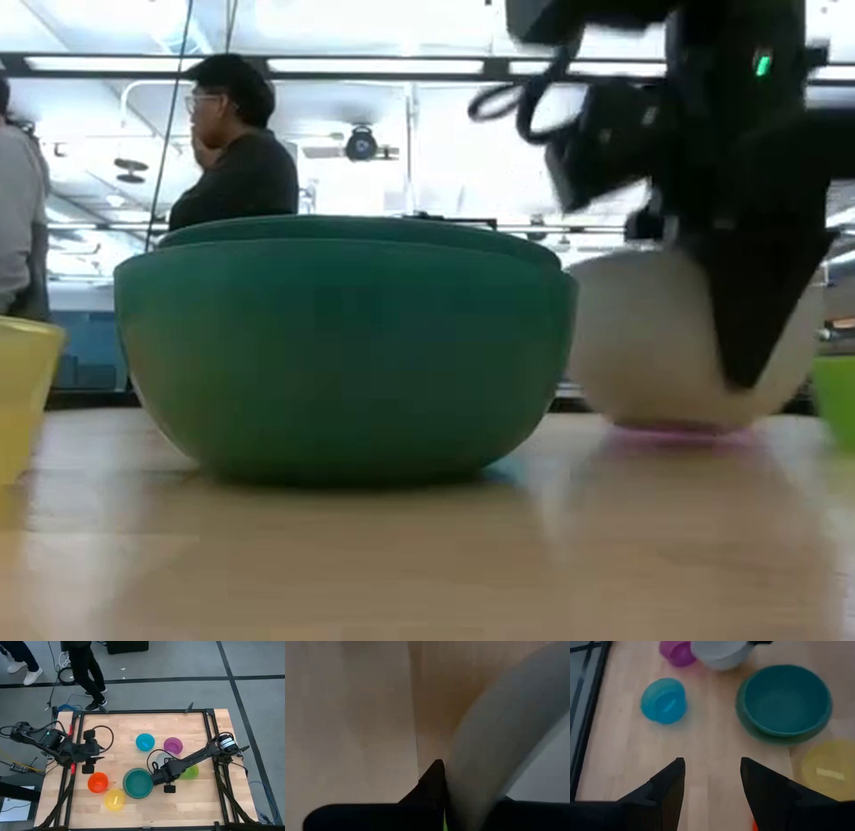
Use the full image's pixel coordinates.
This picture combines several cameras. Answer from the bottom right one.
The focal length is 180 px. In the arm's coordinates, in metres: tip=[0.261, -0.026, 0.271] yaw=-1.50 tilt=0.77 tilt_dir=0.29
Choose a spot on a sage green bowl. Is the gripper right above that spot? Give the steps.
Sage green bowl: at (749, 726)
Where the gripper would land: (732, 796)
Gap right in the image ≈ 0.044 m
Gap up in the image ≈ 0.120 m
Image right, in the arm's axes = (cos(yaw), sin(yaw)) = (cos(-1.50), sin(-1.50)) = (0.071, -0.997)
Image up, in the arm's axes = (-sin(yaw), cos(yaw)) = (0.997, 0.071)
Move = gap right · image right + gap up · image up = 0.044 · (0.071, -0.997) + 0.120 · (0.997, 0.071) = (0.123, -0.035) m
Goal = tip + move = (0.261, -0.026) + (0.123, -0.035) = (0.384, -0.061) m
Distance to move = √(0.123² + (-0.035)²) = 0.128 m
Lined up (within 0.02 m)? 0.128 ≥ 0.02, so no
